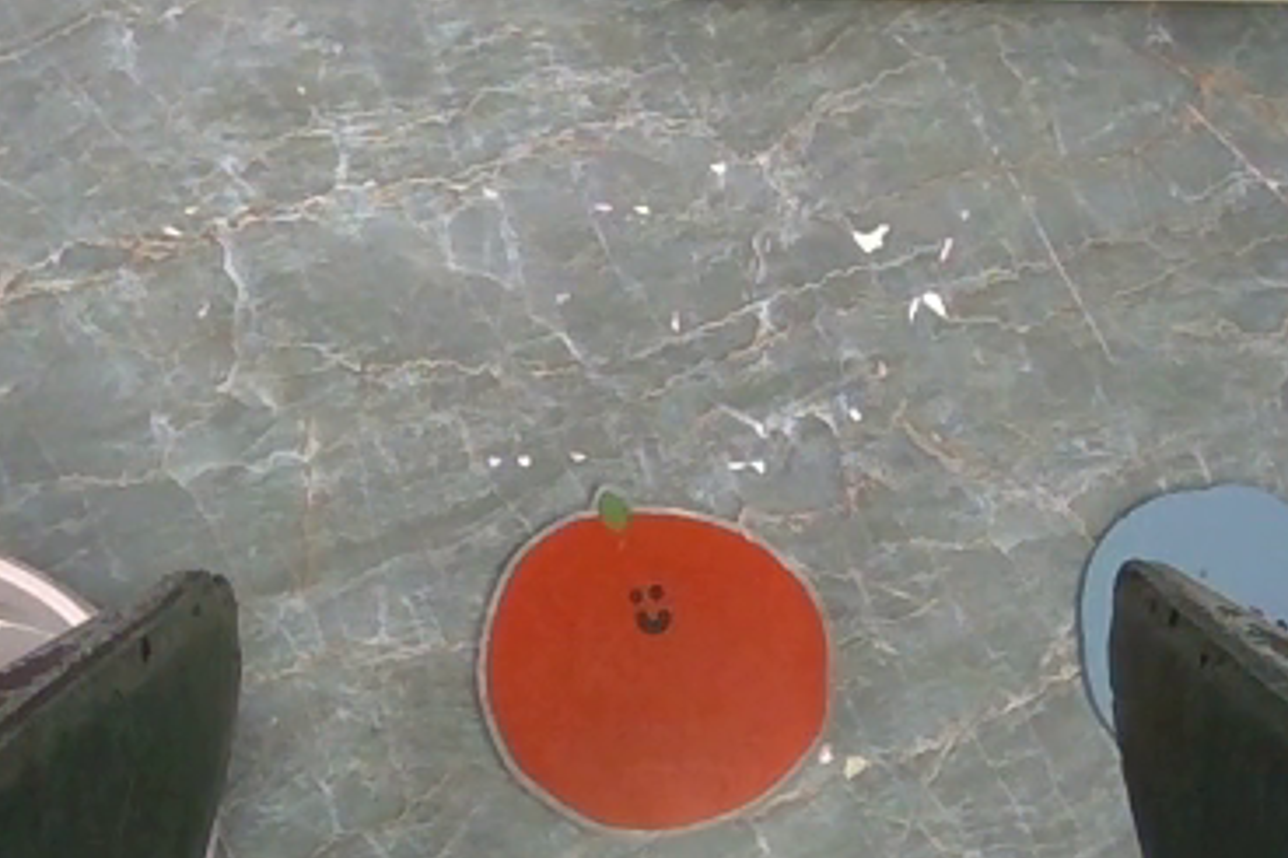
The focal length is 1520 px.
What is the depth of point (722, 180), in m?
0.413
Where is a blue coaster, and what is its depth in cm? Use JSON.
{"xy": [1223, 534], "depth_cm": 42.1}
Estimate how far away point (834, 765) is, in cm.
37.3
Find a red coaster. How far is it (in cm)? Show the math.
Location: (656, 628)
Edges: (481, 667), (827, 667)
Apparent span = 827 - 481 = 346 px
Actual span ≈ 8.6 cm
Distance = focal length * actual span / apparent span = 1520 * 8.6 / 346 = 37.8 cm
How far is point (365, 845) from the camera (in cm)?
33.8
